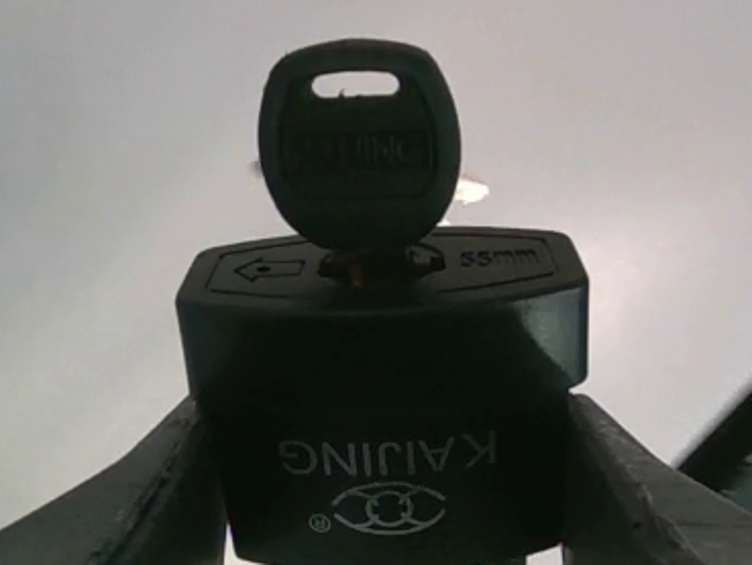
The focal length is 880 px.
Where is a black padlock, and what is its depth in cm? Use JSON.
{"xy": [382, 345], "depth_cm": 11.5}
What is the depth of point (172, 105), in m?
0.255
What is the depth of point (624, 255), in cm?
30.3
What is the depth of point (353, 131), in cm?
11.2
